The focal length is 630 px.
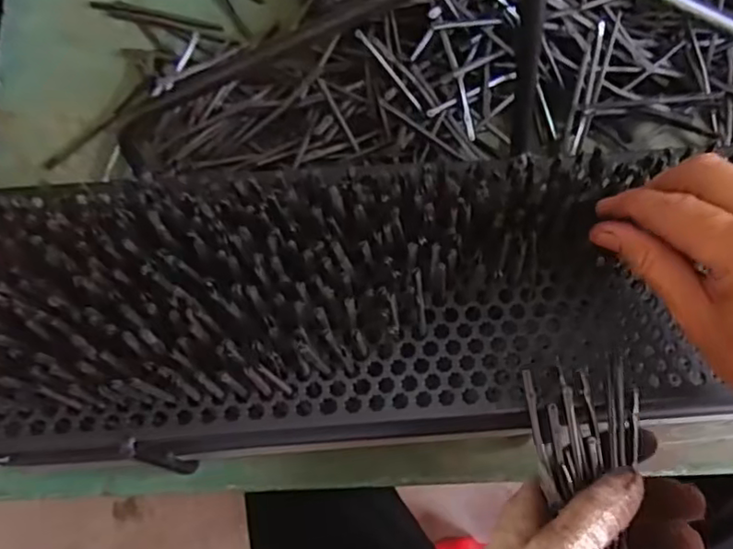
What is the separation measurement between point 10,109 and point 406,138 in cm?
28.8

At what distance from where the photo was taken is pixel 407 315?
0.324m

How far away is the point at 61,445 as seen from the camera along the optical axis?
333mm

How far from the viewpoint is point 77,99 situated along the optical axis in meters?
0.523

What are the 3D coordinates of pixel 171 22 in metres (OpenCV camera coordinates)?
(-0.134, -0.177, 0.531)

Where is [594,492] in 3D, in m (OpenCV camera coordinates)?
(0.105, 0.100, 0.261)

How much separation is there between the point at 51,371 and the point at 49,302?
3.2cm

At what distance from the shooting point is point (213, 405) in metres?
0.325

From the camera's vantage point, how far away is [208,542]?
37.78 inches

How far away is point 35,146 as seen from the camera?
1.662 ft

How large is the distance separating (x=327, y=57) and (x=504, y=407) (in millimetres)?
293

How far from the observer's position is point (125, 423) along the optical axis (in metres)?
0.323

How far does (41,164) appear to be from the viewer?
1.628 ft

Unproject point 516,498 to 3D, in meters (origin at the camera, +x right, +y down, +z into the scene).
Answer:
(0.074, 0.111, 0.285)

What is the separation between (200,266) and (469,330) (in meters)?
0.136

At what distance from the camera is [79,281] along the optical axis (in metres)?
0.327
